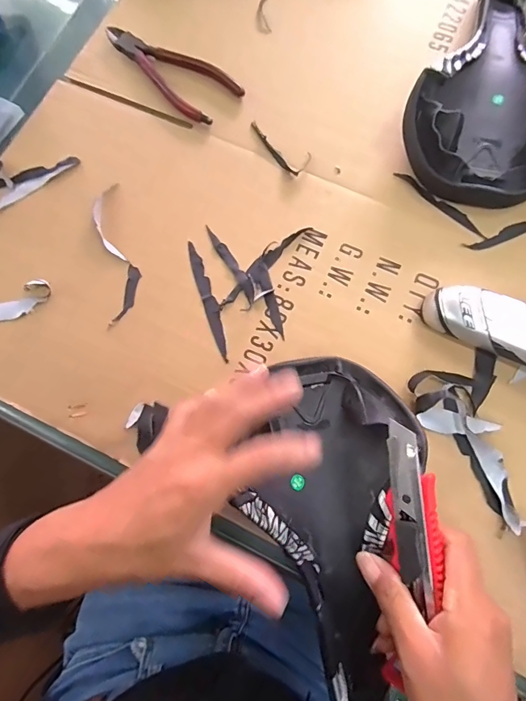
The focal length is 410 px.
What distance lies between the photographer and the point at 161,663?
378mm

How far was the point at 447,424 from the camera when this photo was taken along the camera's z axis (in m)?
0.313

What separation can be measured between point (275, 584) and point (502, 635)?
0.400 feet

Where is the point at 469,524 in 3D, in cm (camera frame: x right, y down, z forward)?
(15.1, 12.7, 30.3)

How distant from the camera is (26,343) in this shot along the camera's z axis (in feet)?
1.175

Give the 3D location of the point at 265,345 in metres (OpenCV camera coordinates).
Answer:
(0.002, -0.004, 0.338)

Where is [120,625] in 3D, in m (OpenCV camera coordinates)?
(-0.145, 0.280, 0.431)

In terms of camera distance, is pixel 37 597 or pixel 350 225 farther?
pixel 350 225

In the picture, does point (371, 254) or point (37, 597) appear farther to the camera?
point (371, 254)

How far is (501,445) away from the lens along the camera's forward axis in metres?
0.310

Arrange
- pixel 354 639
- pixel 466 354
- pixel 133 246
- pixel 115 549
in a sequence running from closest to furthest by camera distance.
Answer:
1. pixel 115 549
2. pixel 354 639
3. pixel 466 354
4. pixel 133 246

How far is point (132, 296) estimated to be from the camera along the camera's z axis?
1.162 ft

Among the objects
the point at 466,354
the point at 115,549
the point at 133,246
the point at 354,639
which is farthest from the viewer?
the point at 133,246

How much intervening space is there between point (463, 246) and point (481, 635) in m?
0.278

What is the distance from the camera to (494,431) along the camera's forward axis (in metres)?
0.306

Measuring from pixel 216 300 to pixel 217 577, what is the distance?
20.4 cm

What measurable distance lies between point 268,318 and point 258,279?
0.036m

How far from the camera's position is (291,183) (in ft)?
1.223

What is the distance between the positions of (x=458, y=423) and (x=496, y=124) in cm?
25.8

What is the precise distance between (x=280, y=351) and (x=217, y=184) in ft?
0.551

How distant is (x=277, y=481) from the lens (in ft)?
0.924

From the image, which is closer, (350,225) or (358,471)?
(358,471)

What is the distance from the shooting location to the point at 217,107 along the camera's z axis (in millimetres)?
389
